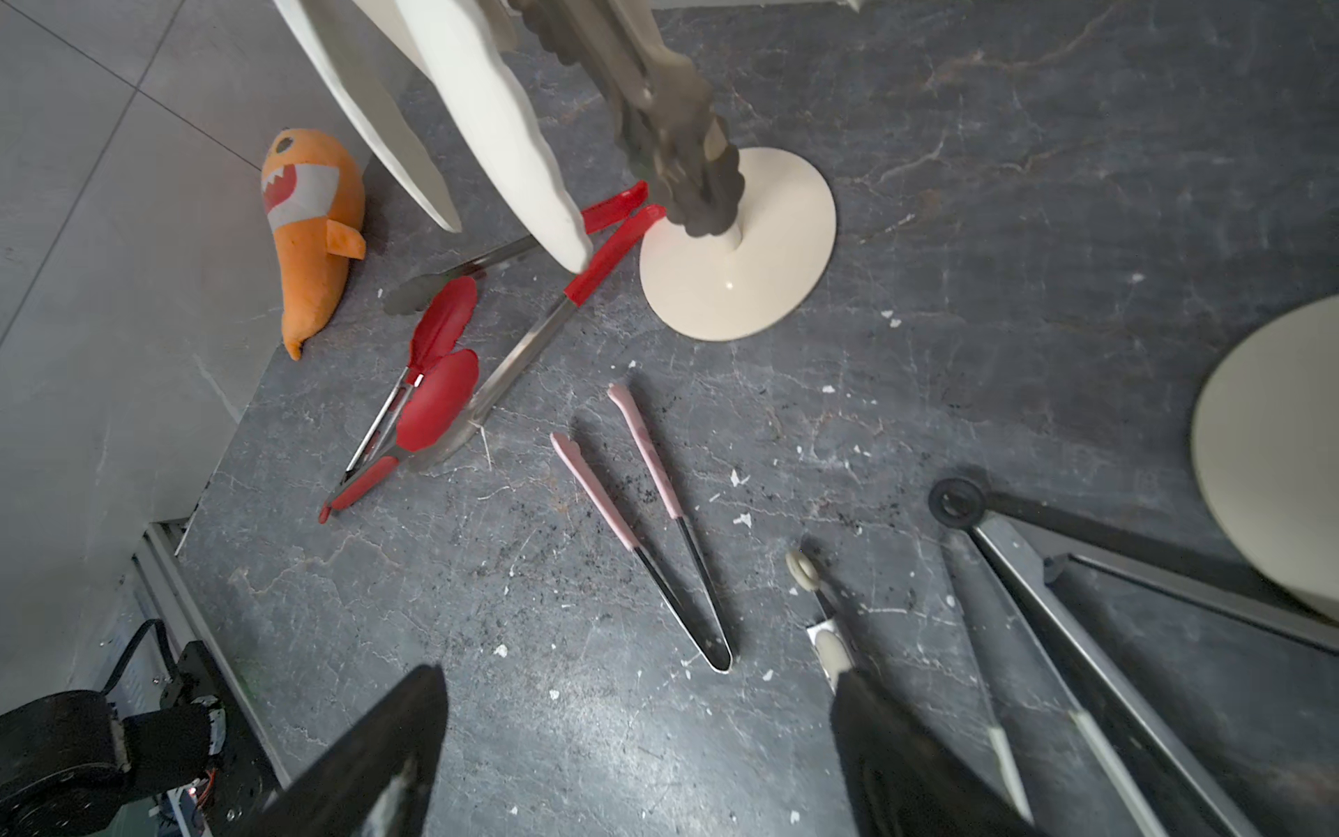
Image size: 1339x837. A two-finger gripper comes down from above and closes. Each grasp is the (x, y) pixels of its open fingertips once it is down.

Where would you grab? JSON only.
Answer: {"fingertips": [[656, 507], [691, 483]]}

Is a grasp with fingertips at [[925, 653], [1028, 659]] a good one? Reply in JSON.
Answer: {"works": false, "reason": "blocked"}

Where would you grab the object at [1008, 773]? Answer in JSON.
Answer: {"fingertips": [[958, 723], [1026, 724]]}

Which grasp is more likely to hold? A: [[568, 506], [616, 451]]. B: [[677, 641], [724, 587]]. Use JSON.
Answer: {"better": "A", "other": "off_balance"}

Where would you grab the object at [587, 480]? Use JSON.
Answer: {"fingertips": [[617, 550], [646, 520]]}

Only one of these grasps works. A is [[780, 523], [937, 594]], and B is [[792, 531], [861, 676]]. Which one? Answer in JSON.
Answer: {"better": "B", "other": "misses"}

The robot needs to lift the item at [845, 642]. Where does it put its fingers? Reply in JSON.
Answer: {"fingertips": [[784, 619], [847, 587]]}

